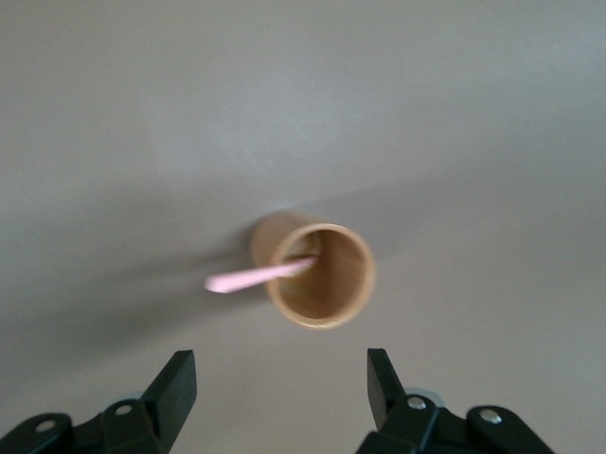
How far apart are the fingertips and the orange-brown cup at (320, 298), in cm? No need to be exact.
17
